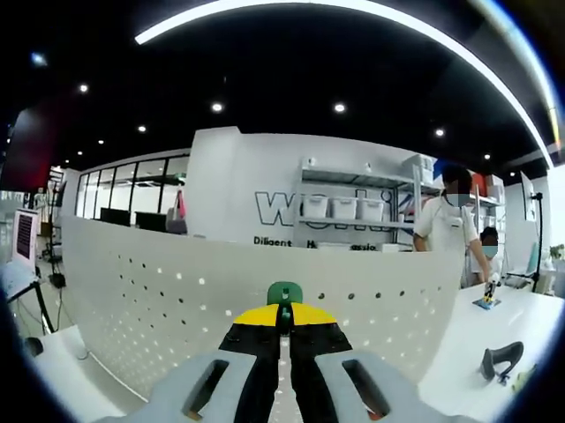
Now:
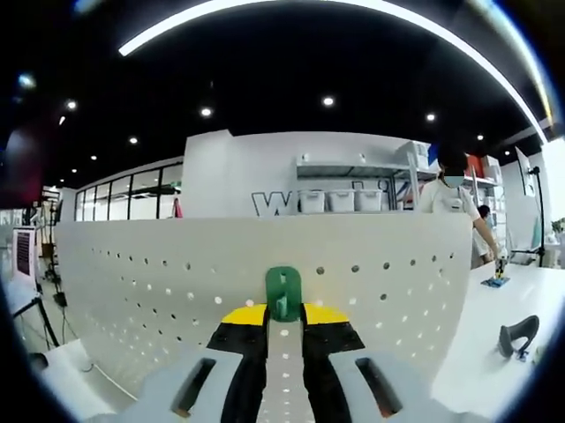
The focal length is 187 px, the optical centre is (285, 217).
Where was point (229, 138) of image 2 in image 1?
[238, 135]
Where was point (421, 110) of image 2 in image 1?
[430, 125]
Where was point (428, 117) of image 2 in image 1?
[437, 132]
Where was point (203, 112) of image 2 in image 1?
[214, 107]
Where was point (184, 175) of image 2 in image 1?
[189, 168]
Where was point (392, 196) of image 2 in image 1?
[394, 208]
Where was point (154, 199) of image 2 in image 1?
[157, 188]
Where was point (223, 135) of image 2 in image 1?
[232, 131]
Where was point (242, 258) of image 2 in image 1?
[253, 279]
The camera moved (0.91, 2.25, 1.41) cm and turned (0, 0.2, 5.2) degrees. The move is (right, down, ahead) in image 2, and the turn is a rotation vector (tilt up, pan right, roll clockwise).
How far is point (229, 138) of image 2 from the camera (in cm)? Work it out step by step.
Same point in image 1: (238, 135)
Lens distortion: too large to triangulate
Depth ≈ 254.1 cm
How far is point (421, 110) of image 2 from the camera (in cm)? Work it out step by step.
Same point in image 1: (430, 125)
Lens distortion: too large to triangulate
Depth ≈ 205.4 cm
